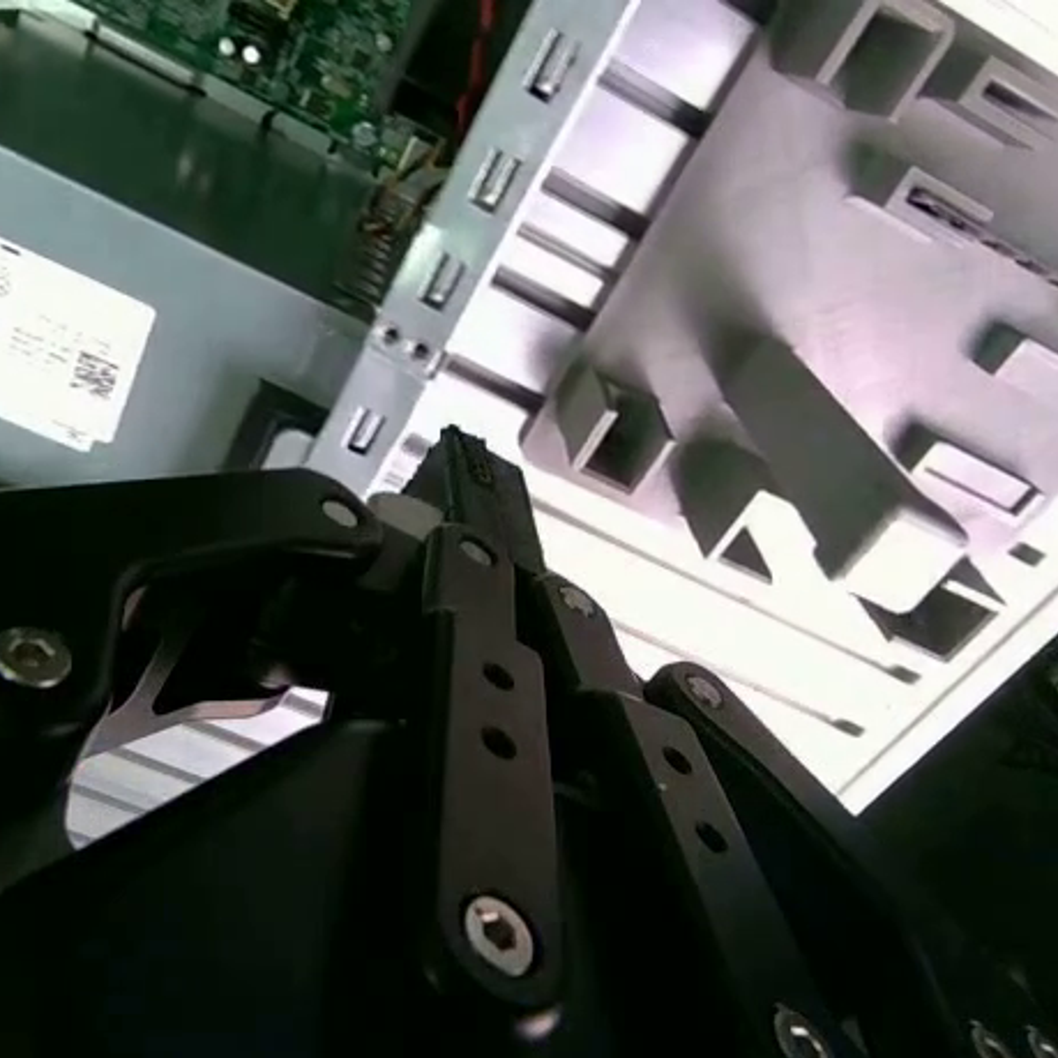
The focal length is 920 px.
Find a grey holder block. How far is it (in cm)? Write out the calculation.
Pixel: (860, 51)
Edges: (775, 59), (939, 59)
Span in pixels = 939 - 775 = 164 px
Actual span ~ 4.9 cm
Depth = focal length * actual span / span in pixels = 920 * 4.9 / 164 = 27.5 cm
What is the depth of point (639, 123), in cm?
32.2
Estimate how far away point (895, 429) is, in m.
0.372
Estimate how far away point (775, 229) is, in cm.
33.3
